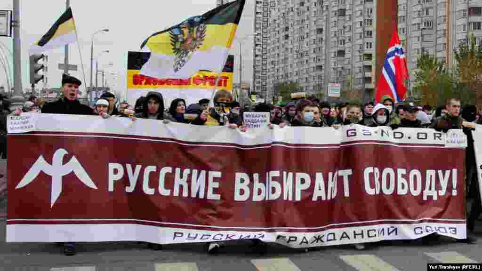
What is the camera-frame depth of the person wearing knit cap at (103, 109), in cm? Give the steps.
Edge pixels: (102, 98), (102, 117)
Physical size across the line of sight ≈ 29.4 cm
Size in the image = 117 − 98 = 19 px
Focal length ≈ 670 px
Distance from the camera = focal length × physical size / size in the image = 670 × 29.4 / 19 = 1036.7 cm
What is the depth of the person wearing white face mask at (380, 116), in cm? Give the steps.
Edge pixels: (379, 103), (379, 125)
Physical size across the line of sight ≈ 31.3 cm
Size in the image = 125 − 103 = 22 px
Distance from the camera = focal length × physical size / size in the image = 670 × 31.3 / 22 = 953.2 cm
